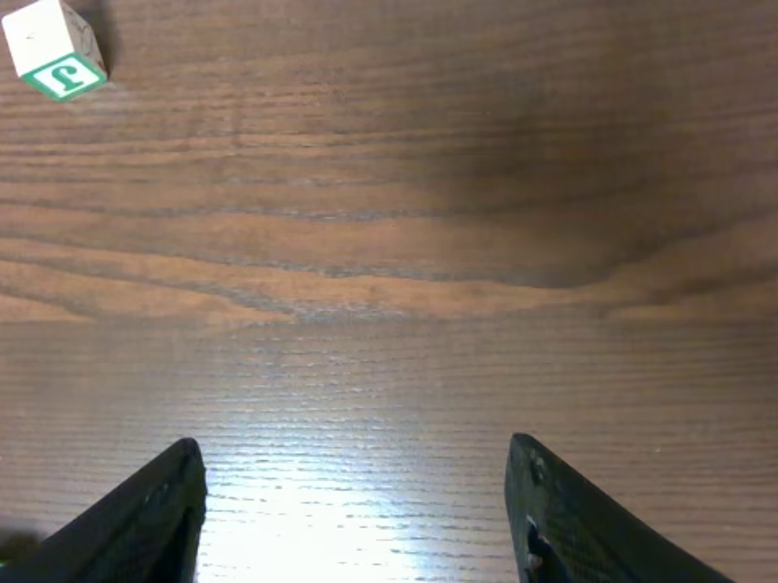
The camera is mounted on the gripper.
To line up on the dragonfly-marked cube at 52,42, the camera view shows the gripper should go up.
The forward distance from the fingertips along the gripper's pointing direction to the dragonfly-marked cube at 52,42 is 18.9 cm.
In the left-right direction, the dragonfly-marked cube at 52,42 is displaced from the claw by 13.4 cm left.
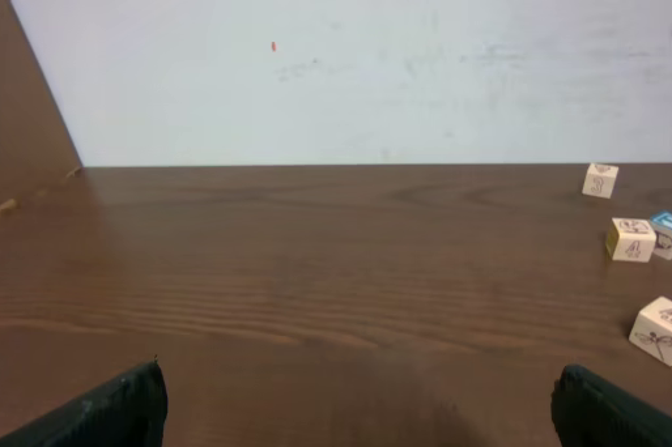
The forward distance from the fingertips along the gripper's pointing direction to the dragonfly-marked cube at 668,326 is 15.6 cm.
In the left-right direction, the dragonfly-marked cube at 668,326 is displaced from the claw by 20.7 cm right.
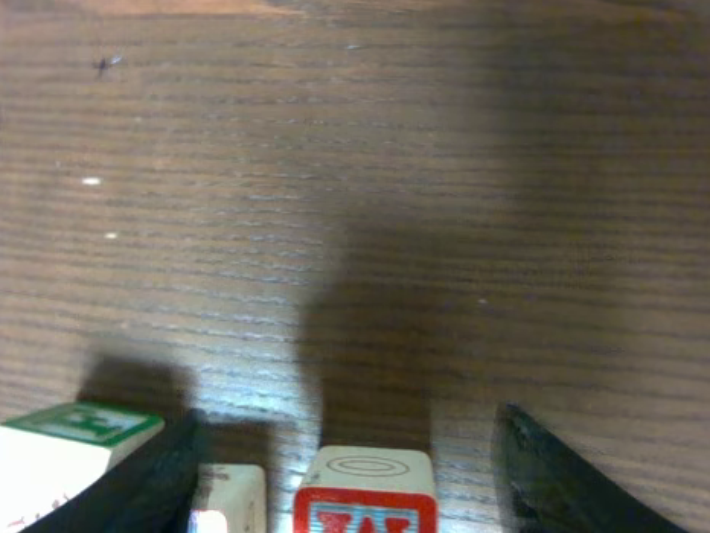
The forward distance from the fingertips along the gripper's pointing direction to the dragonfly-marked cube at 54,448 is 1.1 cm.
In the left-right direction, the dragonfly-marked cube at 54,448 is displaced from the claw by 6.5 cm left.
